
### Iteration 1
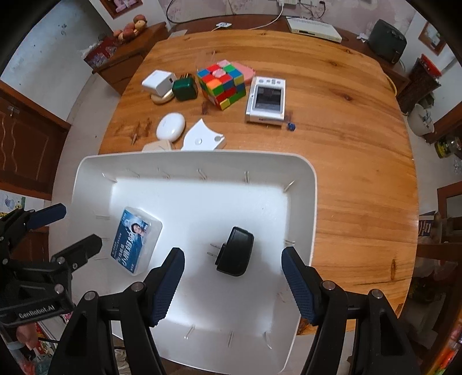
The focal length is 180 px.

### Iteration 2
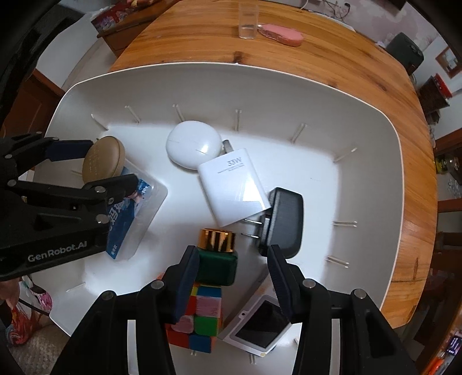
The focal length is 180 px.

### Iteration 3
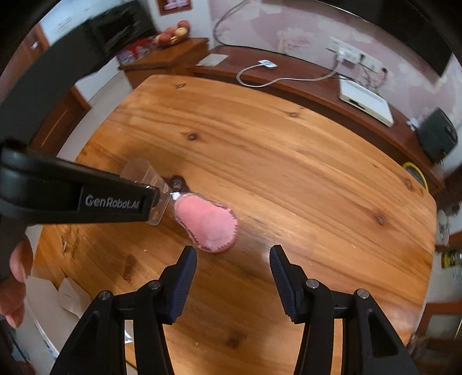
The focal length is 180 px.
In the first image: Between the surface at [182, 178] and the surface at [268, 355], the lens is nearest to the surface at [268, 355].
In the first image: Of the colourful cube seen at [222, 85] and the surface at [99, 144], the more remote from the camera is the surface at [99, 144].
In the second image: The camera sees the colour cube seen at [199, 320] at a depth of 10 centimetres.
